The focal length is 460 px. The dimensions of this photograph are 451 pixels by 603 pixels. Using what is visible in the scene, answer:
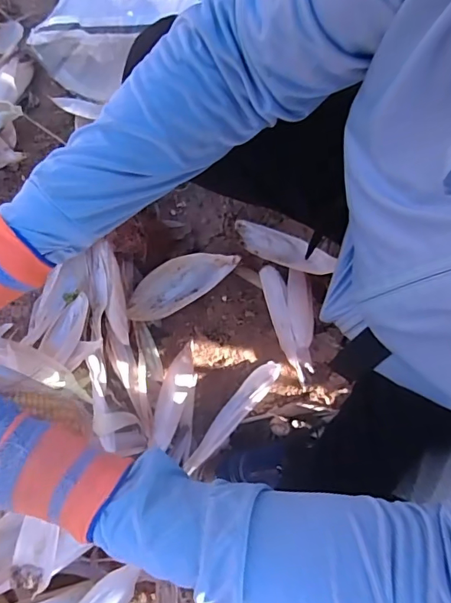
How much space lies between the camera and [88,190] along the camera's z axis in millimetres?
305

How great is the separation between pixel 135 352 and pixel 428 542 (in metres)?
0.539

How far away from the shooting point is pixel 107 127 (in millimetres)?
303

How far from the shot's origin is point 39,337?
70.2cm

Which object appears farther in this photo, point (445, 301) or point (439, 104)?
point (445, 301)

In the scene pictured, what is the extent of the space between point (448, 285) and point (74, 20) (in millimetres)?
673

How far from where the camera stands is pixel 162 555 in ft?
0.939

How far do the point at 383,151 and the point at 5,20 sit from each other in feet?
3.045

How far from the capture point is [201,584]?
0.286 metres

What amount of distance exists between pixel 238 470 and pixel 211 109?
572 mm

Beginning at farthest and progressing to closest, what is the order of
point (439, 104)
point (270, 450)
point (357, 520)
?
1. point (270, 450)
2. point (357, 520)
3. point (439, 104)

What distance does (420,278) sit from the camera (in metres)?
0.286

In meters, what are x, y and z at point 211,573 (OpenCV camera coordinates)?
(-0.011, 0.163, 0.284)

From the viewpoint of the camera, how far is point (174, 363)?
2.522ft

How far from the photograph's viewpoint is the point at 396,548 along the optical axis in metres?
0.292

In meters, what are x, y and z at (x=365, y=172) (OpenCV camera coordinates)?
(0.089, -0.085, 0.304)

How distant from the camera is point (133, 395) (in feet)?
2.460

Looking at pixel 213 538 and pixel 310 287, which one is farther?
pixel 310 287

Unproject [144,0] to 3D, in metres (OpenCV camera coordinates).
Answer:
(-0.129, -0.472, 0.688)

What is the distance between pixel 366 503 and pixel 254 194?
0.356 meters

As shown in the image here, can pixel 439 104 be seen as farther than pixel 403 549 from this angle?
No

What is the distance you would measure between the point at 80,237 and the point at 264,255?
50.5cm

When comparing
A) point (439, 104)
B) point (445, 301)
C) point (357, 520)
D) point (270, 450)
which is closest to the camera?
point (439, 104)
